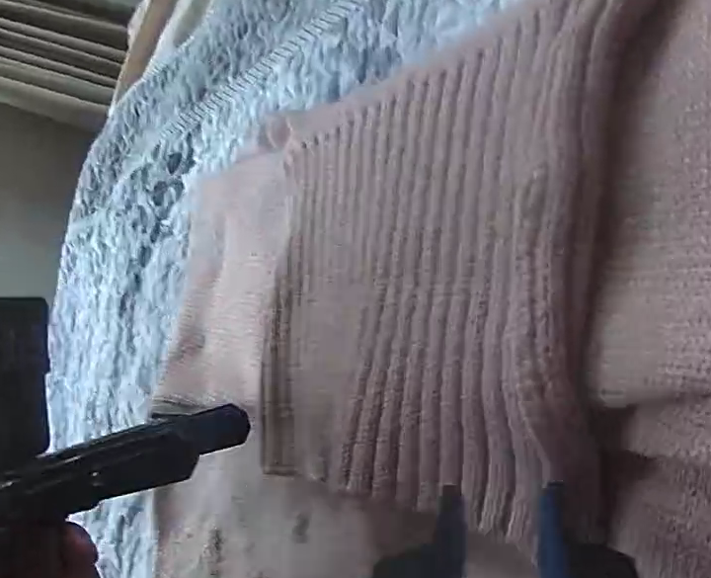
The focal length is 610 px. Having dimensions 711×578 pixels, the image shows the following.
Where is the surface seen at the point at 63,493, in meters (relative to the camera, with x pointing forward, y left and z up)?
(0.199, 0.113, -0.071)

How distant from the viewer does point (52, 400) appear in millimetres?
795

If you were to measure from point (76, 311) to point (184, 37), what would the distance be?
37.9 centimetres

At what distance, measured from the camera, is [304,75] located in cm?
38.3

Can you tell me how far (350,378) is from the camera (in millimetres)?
203

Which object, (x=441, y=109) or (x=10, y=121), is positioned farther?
(x=10, y=121)

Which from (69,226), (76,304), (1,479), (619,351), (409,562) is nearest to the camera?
(409,562)

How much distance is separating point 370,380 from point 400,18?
20.1 cm

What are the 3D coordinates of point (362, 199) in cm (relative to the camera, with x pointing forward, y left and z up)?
(21.6, -0.2, 3.2)

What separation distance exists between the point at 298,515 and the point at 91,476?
0.280 ft

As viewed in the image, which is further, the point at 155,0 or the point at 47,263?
the point at 47,263

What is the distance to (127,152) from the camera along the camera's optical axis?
2.446 feet

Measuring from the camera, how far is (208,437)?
26.3cm

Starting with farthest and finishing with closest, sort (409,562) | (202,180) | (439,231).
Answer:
(202,180) > (439,231) > (409,562)

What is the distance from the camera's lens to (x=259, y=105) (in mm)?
427

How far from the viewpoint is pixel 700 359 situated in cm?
9.7

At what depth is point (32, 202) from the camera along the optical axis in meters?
1.404

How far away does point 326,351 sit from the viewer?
8.65 inches

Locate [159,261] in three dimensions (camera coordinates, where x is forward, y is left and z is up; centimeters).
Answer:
(50.2, 16.9, 2.6)

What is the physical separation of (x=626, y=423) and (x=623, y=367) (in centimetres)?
1.3

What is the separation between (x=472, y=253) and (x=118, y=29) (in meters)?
1.544

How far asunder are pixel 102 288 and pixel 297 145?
0.508 metres

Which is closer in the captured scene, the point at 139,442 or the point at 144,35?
the point at 139,442
